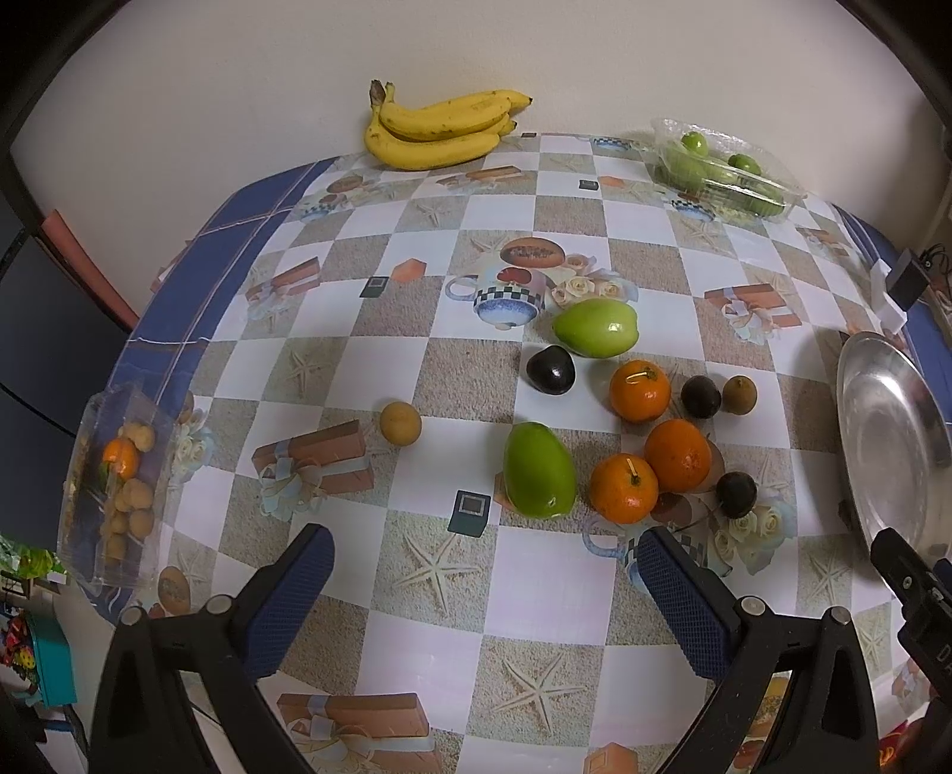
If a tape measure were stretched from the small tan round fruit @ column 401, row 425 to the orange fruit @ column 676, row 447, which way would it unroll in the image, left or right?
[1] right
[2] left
1
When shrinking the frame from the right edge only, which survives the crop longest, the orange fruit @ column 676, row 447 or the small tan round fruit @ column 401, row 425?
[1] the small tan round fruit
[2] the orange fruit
1
